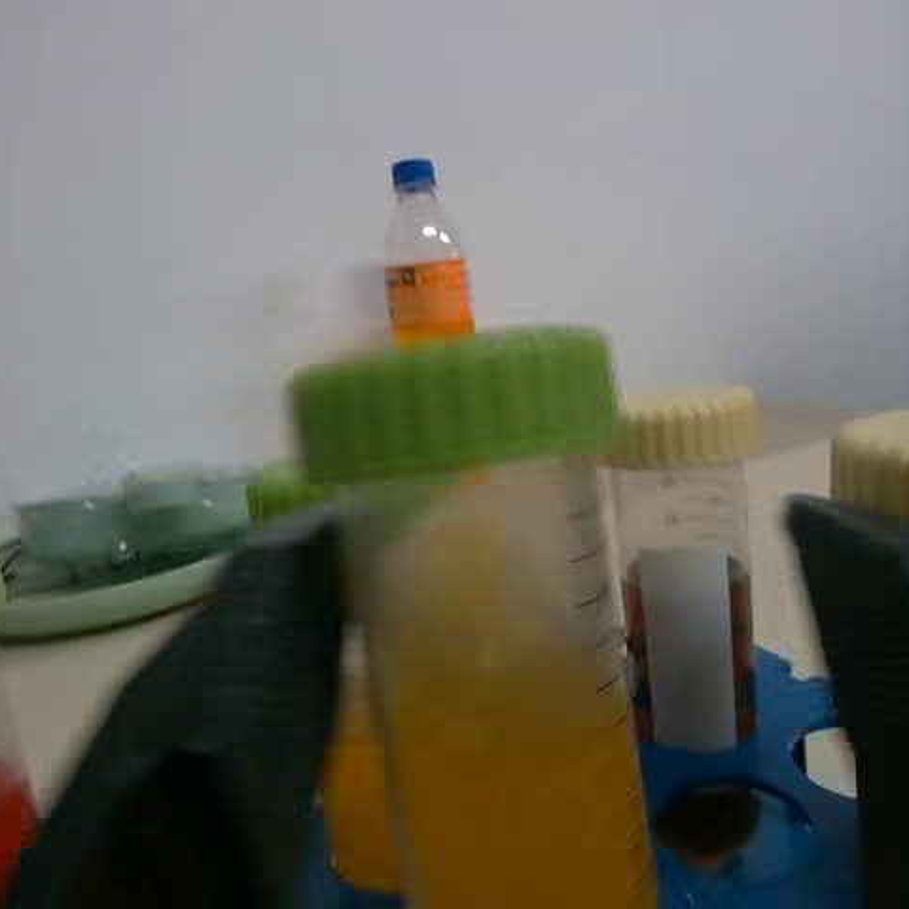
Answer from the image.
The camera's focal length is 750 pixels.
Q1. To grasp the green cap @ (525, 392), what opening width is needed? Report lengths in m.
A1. Roughly 0.013 metres.

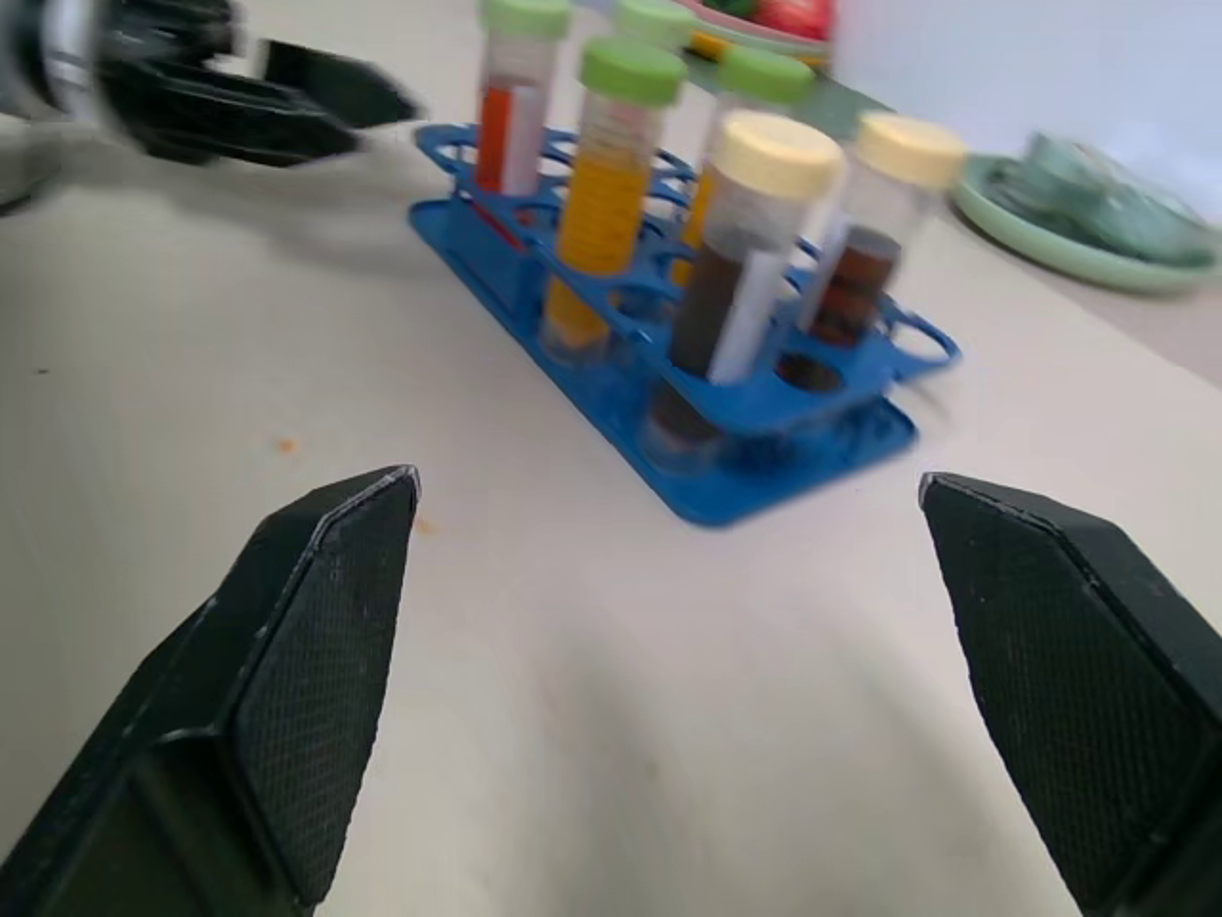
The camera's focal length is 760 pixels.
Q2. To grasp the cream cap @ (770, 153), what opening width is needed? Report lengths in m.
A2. Roughly 0.033 metres.

